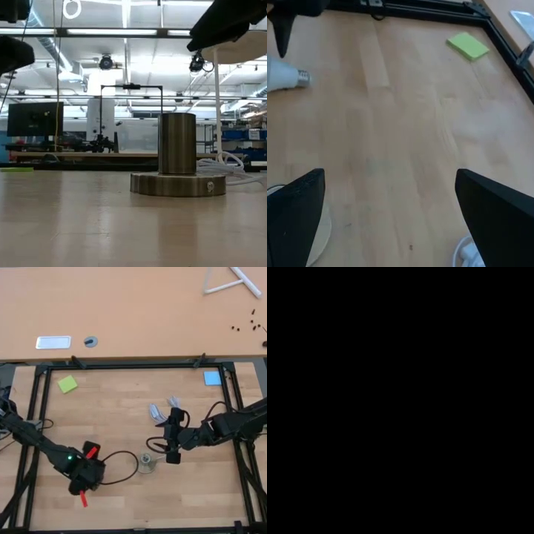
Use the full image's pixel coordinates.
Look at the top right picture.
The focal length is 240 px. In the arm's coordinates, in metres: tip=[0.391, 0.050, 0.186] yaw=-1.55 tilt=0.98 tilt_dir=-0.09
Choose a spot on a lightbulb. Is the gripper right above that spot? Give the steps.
Lightbulb: pixel (270, 73)
Spot straight below the gripper: (347, 251)
Gap right in the picture ~ -0.121 m
Gap up in the picture ~ 0.203 m
Picture right, in the arm's axes = (cos(yaw), sin(yaw)) = (cos(-1.55), sin(-1.55)) = (0.021, -1.000)
Picture up, in the arm's axes = (-sin(yaw), cos(yaw)) = (1.000, 0.021)
Move = gap right * picture right + gap up * picture up = -0.121 * (0.021, -1.000) + 0.203 * (1.000, 0.021) = (0.200, 0.125) m
Target = tip + move = (0.391, 0.050) + (0.200, 0.125) = (0.591, 0.175) m
Distance to move = sqrt(0.200**2 + 0.125**2) = 0.236 m
Lined up (within 0.02 m)? 0.236 >= 0.02, so no
